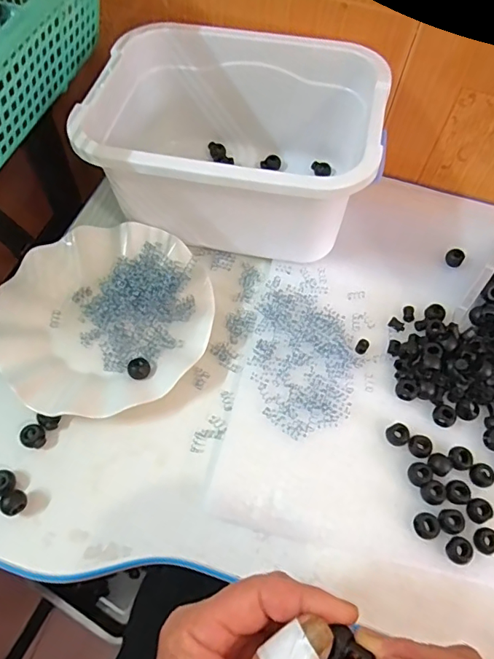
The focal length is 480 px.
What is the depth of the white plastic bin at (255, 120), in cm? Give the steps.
Endpoints: (68, 140), (382, 140)
Real size ~ 29.5 cm
Size in pixels = 382 - 68 = 314 px
Distance = focal length * real size / size in pixels = 480 * 29.5 / 314 = 45.1 cm
